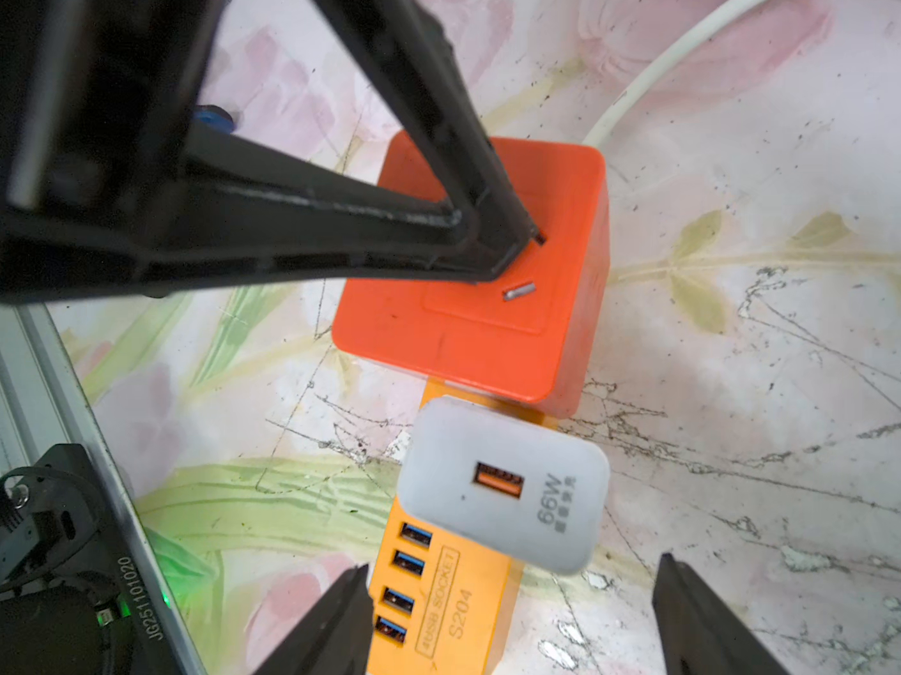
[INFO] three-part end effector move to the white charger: Left by 3 mm, then up by 3 mm, then forward by 29 mm
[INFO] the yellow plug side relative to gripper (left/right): Left
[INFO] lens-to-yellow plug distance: 151 mm
